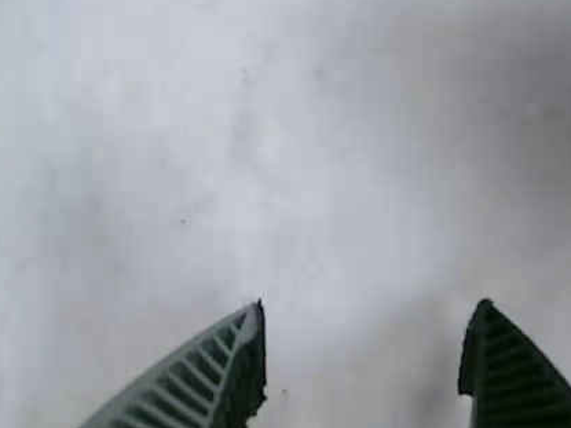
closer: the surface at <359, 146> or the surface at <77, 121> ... The surface at <359, 146>.
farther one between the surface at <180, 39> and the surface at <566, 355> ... The surface at <180, 39>.
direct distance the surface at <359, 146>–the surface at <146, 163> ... 6.3 cm.
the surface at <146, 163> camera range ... 18.0 cm.
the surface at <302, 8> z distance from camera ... 16.8 cm.
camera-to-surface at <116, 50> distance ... 19.0 cm.
